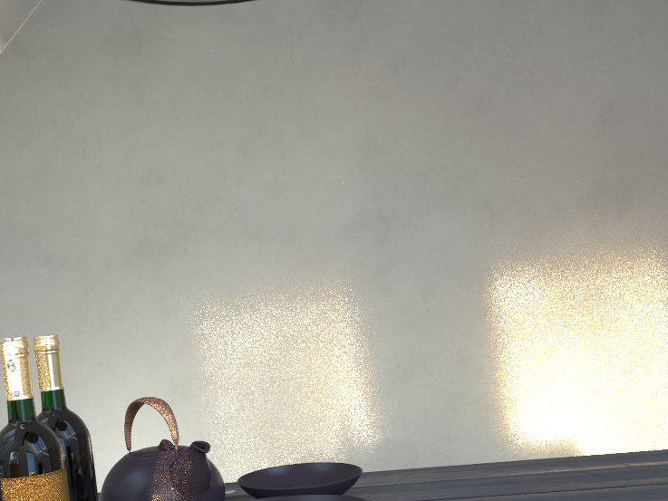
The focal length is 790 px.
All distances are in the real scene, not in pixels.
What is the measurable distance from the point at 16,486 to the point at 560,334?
4056mm

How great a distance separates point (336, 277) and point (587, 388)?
148 cm

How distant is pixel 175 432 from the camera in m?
1.24

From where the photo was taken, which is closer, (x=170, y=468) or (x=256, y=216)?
(x=170, y=468)

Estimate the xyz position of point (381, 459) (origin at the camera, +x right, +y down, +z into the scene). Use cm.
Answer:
(26, 119, 453)

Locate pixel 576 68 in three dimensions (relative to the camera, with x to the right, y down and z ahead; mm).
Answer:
(1312, -986, 4694)

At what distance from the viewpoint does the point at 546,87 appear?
4.69 metres

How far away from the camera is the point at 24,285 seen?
4645mm

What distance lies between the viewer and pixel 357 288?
461cm

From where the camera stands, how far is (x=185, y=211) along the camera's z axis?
4667 millimetres

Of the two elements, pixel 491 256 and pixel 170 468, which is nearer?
pixel 170 468

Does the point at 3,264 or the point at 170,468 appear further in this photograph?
the point at 3,264

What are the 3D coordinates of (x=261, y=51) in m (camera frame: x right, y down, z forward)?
(-0.42, -1.16, 4.74)

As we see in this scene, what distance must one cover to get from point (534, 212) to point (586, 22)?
1.07 meters

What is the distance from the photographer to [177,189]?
468cm

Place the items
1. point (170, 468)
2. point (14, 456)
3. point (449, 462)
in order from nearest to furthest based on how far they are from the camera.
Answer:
point (14, 456) < point (170, 468) < point (449, 462)

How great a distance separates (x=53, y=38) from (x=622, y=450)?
4030 millimetres

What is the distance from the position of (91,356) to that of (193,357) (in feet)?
2.06

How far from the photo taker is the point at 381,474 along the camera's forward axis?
5.32ft

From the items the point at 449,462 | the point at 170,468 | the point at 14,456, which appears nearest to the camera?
the point at 14,456

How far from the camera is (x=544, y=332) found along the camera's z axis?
180 inches

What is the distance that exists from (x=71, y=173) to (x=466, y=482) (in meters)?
3.80

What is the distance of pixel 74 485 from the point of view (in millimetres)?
988
